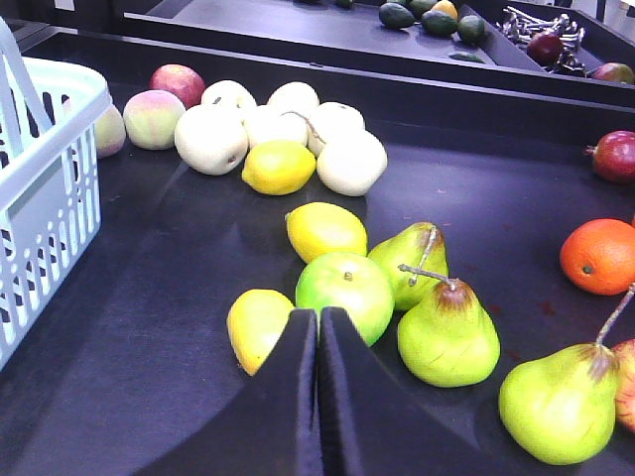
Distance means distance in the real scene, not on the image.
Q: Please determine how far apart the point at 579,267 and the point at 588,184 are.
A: about 0.280m
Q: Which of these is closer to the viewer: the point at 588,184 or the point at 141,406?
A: the point at 141,406
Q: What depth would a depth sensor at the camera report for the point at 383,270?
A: about 0.428m
